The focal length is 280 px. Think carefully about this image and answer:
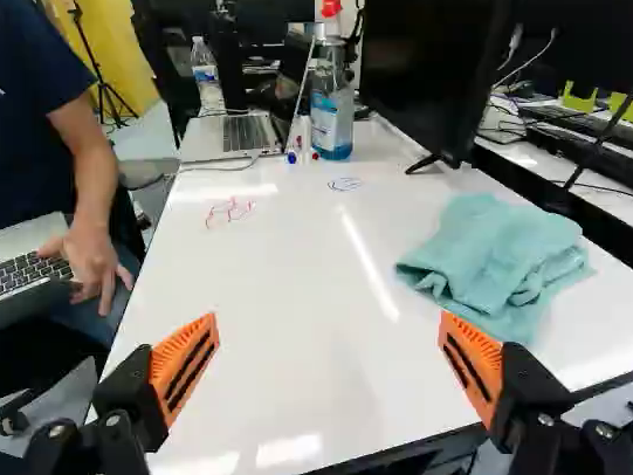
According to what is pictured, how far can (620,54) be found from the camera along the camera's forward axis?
49.9 cm

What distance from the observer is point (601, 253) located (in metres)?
0.359

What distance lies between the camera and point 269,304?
294 mm

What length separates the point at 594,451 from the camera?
0.085 metres

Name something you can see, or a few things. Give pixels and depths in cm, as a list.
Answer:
- white table [289,353]: 24.6 cm
- seated person [8,121]: 44.3 cm
- blue scribble [345,183]: 53.1 cm
- red scribble [229,213]: 45.2 cm
- black monitor [424,61]: 53.6 cm
- spray bottle [332,114]: 56.2 cm

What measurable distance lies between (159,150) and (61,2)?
1498 millimetres

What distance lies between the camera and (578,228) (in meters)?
0.367

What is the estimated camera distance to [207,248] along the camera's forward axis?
379 millimetres

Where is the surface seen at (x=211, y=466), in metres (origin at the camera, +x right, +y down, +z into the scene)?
(-0.071, 0.154, 0.177)

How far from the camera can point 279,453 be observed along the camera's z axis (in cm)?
18.2

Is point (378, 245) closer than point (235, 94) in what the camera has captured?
Yes

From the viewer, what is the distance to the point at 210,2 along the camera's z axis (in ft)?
4.851

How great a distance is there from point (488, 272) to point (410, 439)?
0.205 m

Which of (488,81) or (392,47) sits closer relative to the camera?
(488,81)

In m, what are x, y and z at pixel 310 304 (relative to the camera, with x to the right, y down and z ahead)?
(-0.006, 0.072, 0.293)

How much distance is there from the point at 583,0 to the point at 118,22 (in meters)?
4.088

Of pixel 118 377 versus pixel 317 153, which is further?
pixel 317 153

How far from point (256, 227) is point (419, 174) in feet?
1.117
